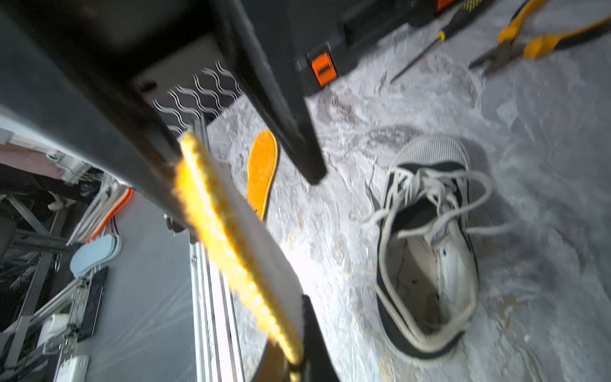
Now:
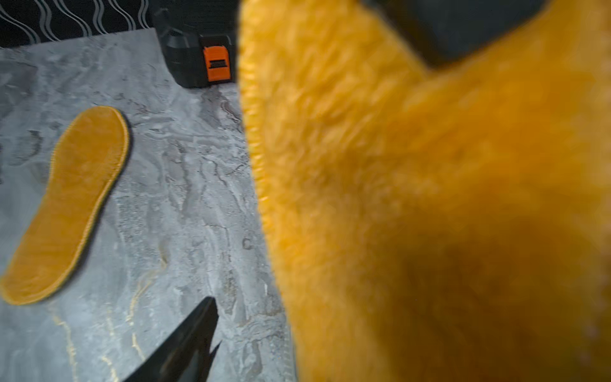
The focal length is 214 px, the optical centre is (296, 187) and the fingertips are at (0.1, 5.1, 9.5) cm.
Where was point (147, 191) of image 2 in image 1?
[289, 180]
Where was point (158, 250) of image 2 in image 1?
[296, 218]
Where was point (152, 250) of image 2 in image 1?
[294, 218]
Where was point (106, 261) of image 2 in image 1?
[273, 224]
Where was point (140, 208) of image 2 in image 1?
[286, 192]
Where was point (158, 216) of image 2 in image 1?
[296, 197]
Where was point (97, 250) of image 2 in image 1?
[269, 216]
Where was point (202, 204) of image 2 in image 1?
[320, 187]
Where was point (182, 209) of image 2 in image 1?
[308, 191]
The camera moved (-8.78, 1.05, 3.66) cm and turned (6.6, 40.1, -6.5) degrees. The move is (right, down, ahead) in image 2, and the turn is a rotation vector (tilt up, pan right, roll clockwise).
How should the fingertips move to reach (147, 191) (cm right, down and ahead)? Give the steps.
Same point in image 1: (289, 180)
Lens distortion: small
With the camera's turn undone = (289, 180) rotated by (-6.6, -40.1, 6.5) degrees = (103, 196)
Shift in x = 103 - 147 = -44 px
Pixels from centre = 103 - 296 = -193 px
Depth = (focal length · move right - pixels from centre · move ahead) / shift = (214 · (-8.78) - (-193) · 3.66) / (-44) = (-1878.92 - (-706.38)) / (-44) = -1172.54 / (-44) = 26.6 cm
Right of the camera = (x - centre x) · depth / focal length = (147 - 296) · 26.6 / 214 = -18.5 cm
Down from the camera = (y - centre y) · depth / focal length = (191 - 187) · 26.6 / 214 = 0.5 cm
From the fingertips = (right, down, depth) - fingertips = (-18.5, 0.5, 26.6) - (0.1, 5.1, 9.5) = (-18.6, -4.6, 17.1) cm
Between the fingers? no
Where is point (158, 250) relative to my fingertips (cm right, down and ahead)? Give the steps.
Same point in image 1: (296, 218)
Lens distortion: small
With the camera's turn undone = (296, 218) rotated by (-6.6, -40.1, 6.5) degrees = (106, 248)
Shift in x = 106 - 158 = -52 px
Pixels from centre = 106 - 296 = -190 px
Depth = (focal length · move right - pixels from centre · move ahead) / shift = (214 · (-8.78) - (-190) · 3.66) / (-52) = (-1878.92 - (-695.4)) / (-52) = -1183.52 / (-52) = 22.8 cm
Right of the camera ≈ -14.7 cm
Down from the camera ≈ 6.3 cm
From the fingertips = (right, down, depth) - fingertips = (-14.7, 6.3, 22.8) - (0.1, 5.1, 9.5) = (-14.8, 1.2, 13.3) cm
Between the fingers? no
